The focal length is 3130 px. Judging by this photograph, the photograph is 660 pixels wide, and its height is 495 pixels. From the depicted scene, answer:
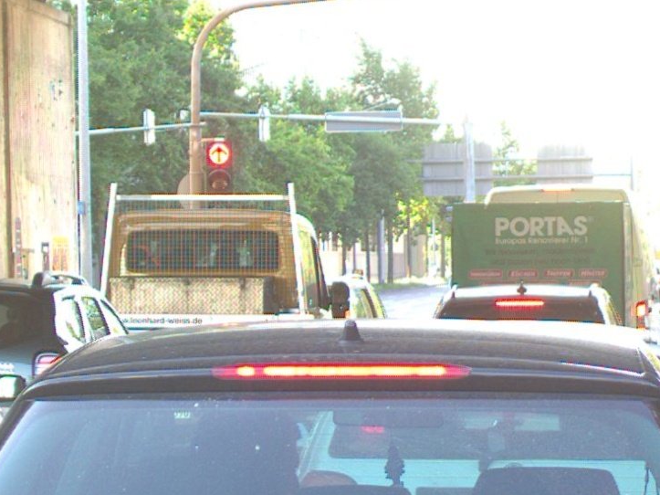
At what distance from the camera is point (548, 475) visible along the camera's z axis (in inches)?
189

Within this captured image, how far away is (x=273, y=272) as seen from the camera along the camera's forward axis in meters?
29.3

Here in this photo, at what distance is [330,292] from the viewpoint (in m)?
29.2

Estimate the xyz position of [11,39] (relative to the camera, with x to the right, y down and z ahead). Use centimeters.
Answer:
(-343, -222, 3389)

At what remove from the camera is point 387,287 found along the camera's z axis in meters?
37.8

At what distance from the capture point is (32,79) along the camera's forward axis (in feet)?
114

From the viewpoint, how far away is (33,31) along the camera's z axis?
115 ft

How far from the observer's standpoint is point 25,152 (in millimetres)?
34437

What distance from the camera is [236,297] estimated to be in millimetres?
28369

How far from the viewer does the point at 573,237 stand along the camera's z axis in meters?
28.9
